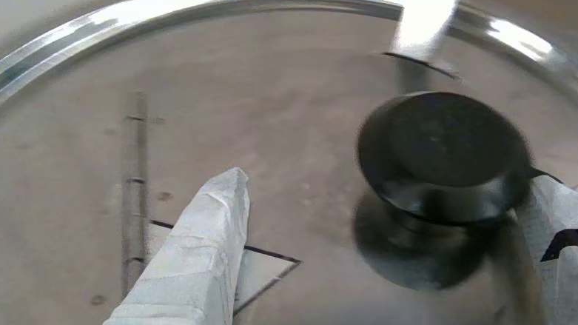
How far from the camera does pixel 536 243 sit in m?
0.091

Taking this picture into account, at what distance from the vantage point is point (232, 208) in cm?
9.9

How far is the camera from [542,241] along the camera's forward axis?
0.088 m

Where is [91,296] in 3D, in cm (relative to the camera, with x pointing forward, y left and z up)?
(11.1, 4.4, -3.1)

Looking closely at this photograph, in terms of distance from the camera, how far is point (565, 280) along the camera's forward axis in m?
0.078

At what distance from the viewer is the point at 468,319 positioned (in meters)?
0.097

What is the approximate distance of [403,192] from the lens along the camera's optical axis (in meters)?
0.094

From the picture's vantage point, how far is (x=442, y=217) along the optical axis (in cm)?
9.1

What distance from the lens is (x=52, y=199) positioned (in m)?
0.130

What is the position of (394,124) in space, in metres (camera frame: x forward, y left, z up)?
(0.101, -0.023, 0.008)

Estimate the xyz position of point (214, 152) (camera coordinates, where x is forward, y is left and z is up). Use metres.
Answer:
(0.137, 0.020, 0.002)

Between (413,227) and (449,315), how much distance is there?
22 millimetres

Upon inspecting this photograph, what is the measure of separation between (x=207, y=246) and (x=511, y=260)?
0.069 metres

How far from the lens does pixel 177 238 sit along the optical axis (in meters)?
0.089
